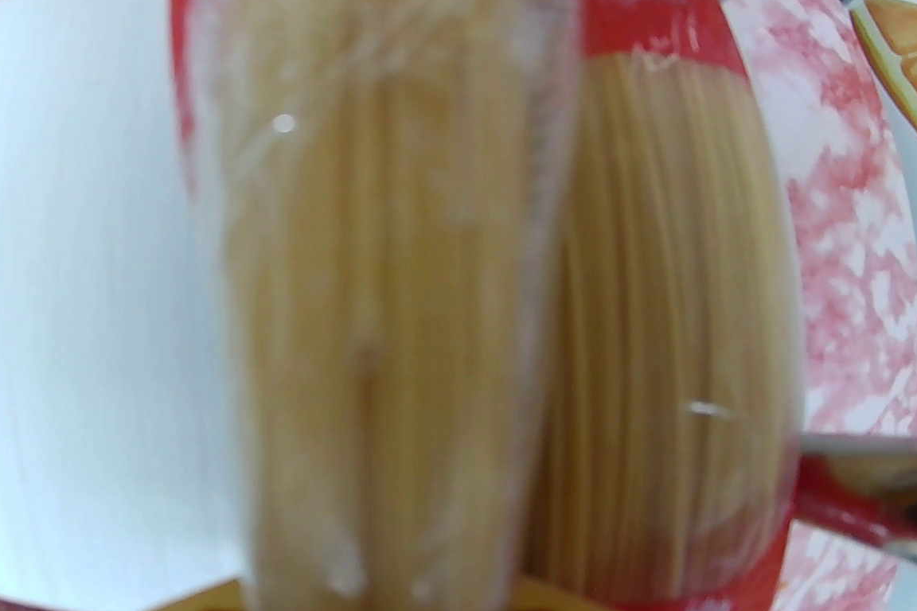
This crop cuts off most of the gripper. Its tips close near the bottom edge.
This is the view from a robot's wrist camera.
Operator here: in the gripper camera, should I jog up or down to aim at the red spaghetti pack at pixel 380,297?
Up.
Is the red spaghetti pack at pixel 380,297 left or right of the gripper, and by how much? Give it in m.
0.002 metres left.
